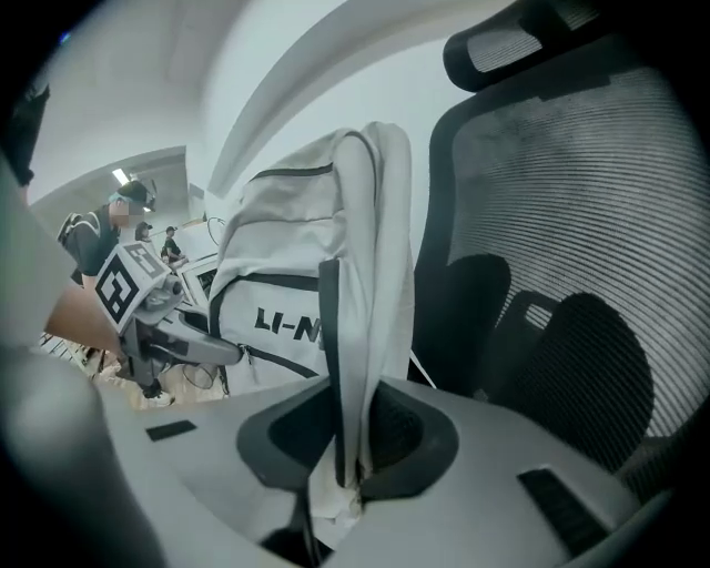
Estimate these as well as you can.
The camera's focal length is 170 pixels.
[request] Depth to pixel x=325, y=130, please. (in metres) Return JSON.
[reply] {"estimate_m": 0.460}
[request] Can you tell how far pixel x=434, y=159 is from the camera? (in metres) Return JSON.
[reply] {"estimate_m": 0.267}
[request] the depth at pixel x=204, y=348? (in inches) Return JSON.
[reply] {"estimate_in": 6.2}
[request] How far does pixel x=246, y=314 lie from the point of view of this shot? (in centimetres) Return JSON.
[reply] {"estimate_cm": 16.6}
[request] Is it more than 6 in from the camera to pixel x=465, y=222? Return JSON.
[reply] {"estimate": true}
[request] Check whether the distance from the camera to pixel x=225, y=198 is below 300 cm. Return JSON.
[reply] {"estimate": true}
